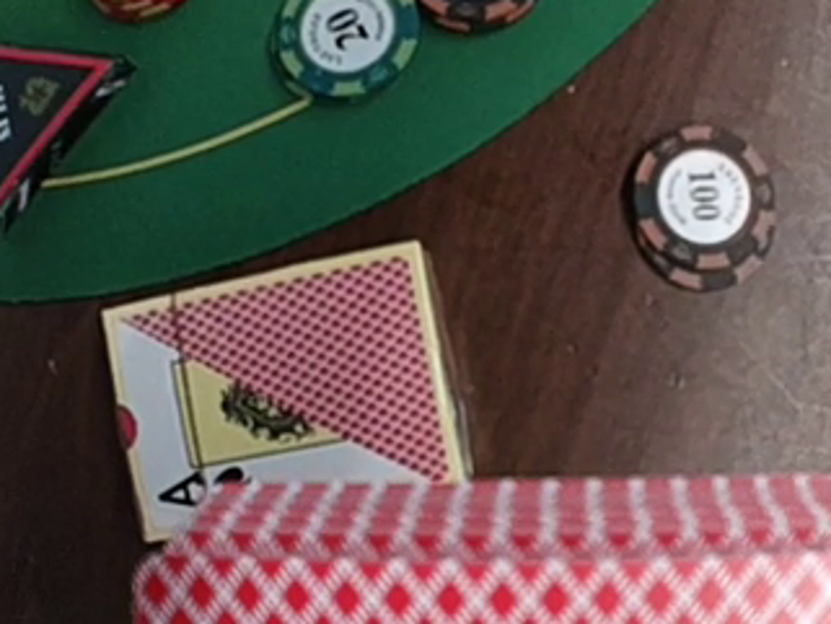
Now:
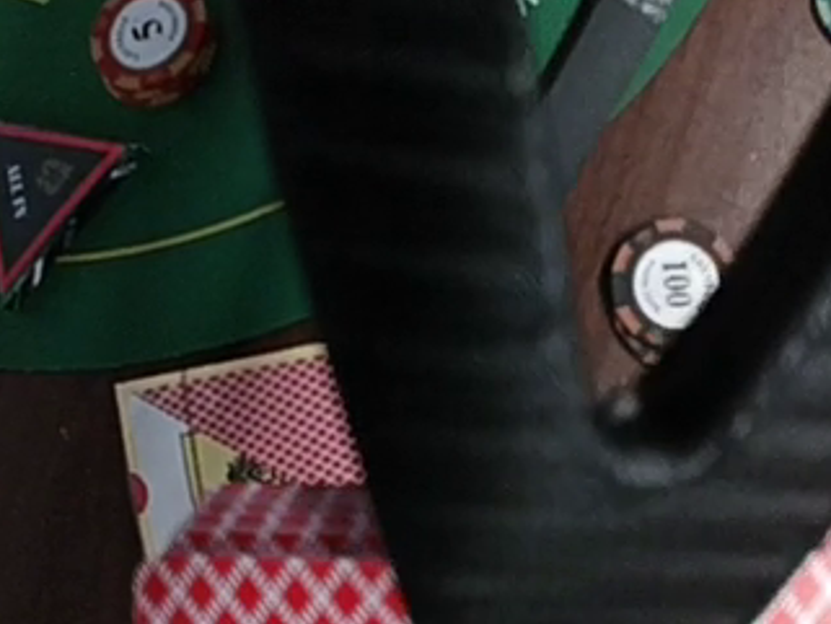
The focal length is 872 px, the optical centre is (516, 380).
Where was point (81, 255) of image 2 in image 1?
[68, 177]
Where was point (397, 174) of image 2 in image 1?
moved
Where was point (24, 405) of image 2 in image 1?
[10, 338]
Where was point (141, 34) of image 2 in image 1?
out of view
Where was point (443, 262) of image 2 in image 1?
moved
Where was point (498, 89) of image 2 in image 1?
moved
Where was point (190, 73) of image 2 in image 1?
out of view
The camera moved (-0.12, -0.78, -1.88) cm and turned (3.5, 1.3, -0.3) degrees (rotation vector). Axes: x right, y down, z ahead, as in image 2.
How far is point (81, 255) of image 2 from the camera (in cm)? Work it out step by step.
In image 1: (68, 177)
Lens distortion: too large to triangulate
Depth ≈ 25.4 cm
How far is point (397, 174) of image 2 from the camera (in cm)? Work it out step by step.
In image 1: it moved, so can't triangulate
Depth ≈ 2.9 cm
